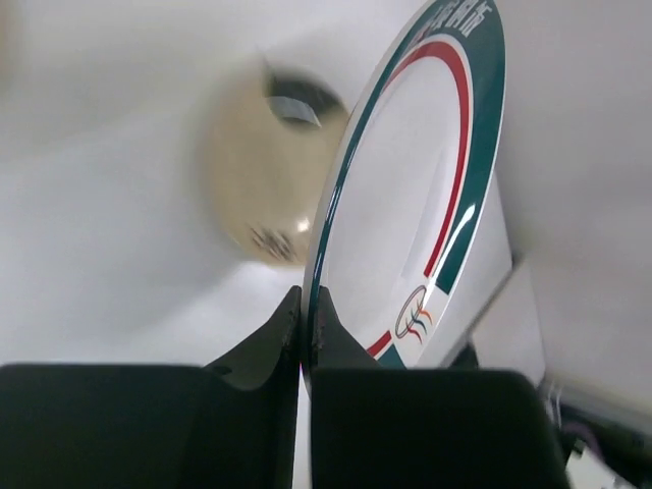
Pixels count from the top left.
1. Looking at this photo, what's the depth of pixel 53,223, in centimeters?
Roughly 22.5cm.
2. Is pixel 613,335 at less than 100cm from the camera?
Yes.
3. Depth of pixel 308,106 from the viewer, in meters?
Roughly 0.329m.
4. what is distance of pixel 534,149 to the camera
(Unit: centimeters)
Roughly 53.1cm.
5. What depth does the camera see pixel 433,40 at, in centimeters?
Roughly 15.9cm.
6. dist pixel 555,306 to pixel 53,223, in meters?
Roughly 0.704m.
